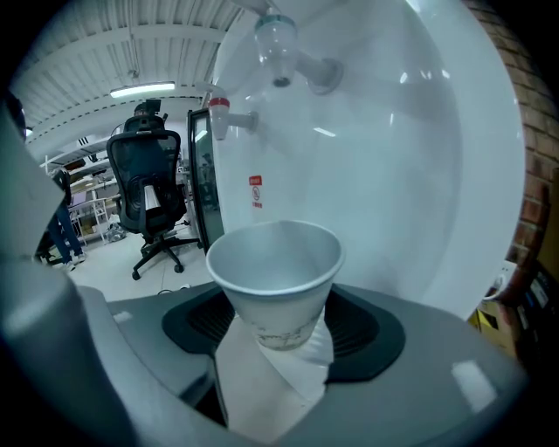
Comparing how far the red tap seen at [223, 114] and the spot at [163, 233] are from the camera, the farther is the spot at [163, 233].
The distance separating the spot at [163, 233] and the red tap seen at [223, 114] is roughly 103 cm.
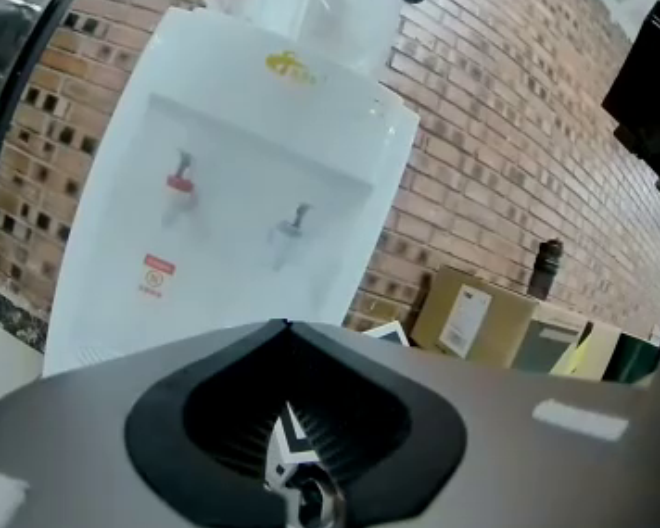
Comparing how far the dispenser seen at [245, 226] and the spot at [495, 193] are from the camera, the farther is the spot at [495, 193].
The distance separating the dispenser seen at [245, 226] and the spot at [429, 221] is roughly 64 cm.
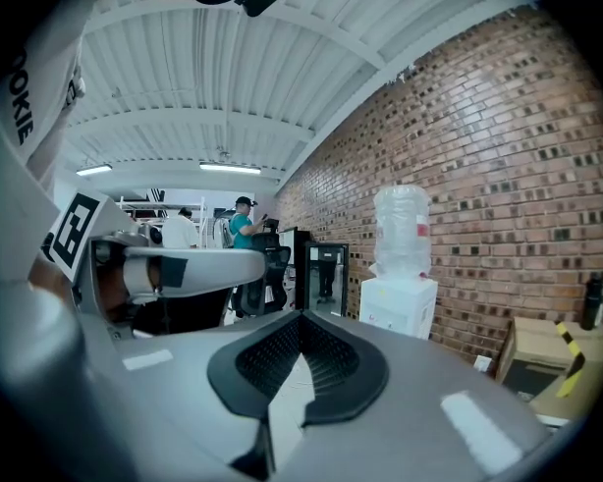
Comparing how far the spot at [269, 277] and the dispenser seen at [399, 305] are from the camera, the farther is the spot at [269, 277].
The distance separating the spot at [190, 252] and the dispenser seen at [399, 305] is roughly 68 cm.
